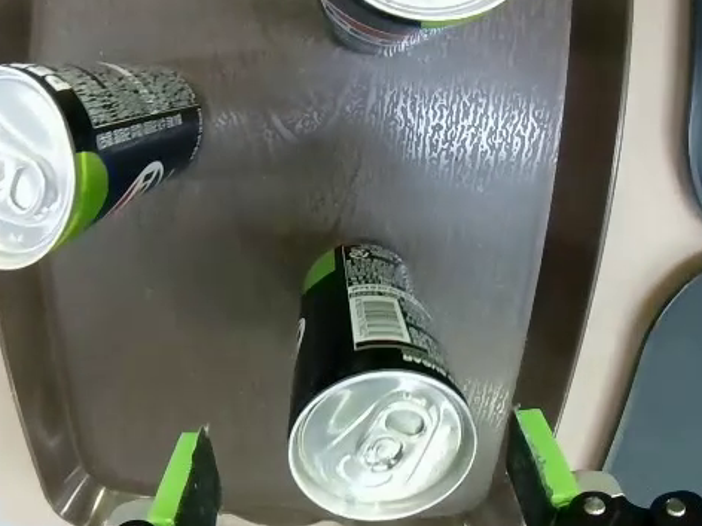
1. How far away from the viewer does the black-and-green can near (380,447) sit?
The black-and-green can near (380,447) lies at roughly 137 millimetres from the camera.
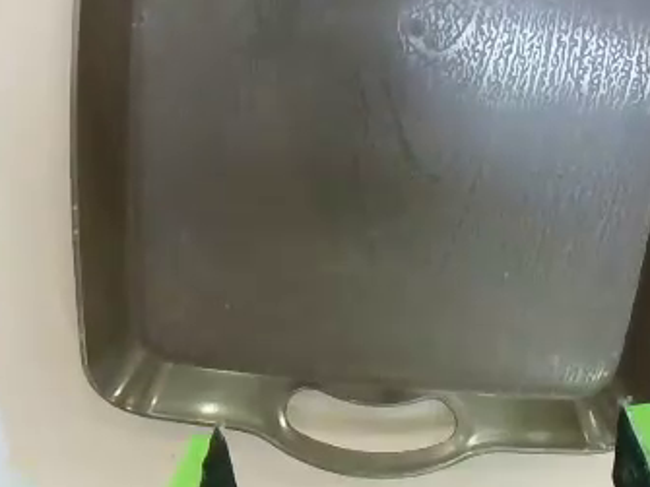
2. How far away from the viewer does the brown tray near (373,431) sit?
The brown tray near (373,431) lies at roughly 350 millimetres from the camera.
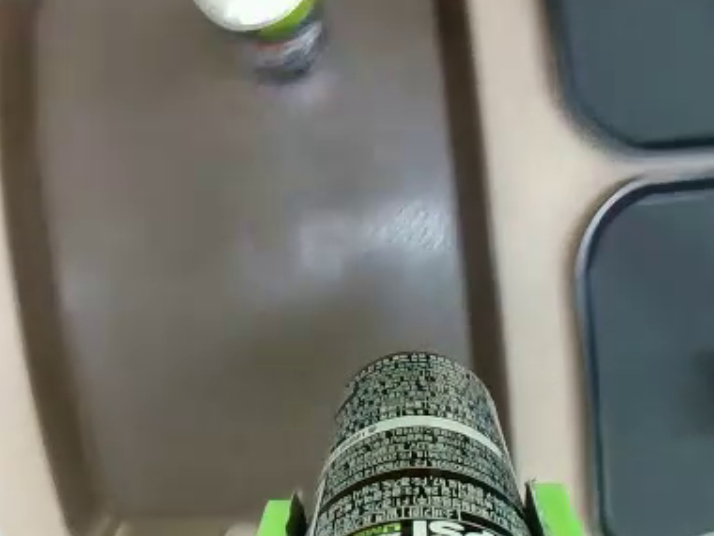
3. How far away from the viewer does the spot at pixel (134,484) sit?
The spot at pixel (134,484) lies at roughly 413 millimetres from the camera.
